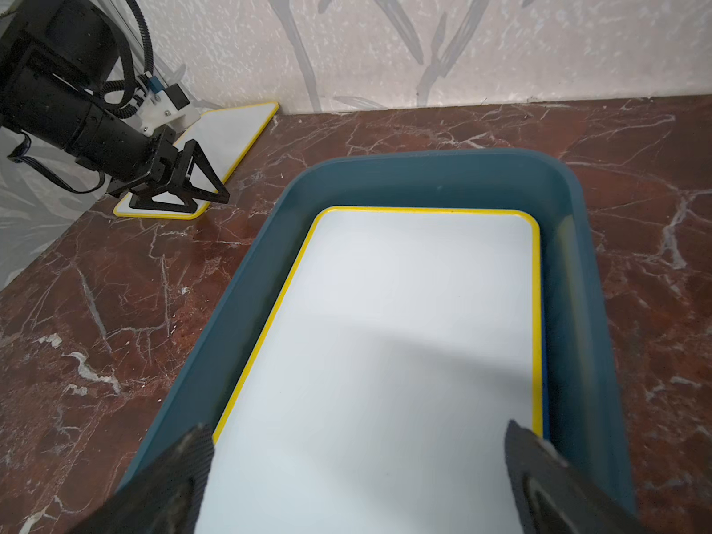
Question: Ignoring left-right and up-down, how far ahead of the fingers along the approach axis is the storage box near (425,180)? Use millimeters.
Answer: 235 mm

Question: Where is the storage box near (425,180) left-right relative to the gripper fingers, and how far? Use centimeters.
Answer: 6.4 cm to the right

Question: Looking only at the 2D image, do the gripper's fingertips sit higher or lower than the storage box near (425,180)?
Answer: lower

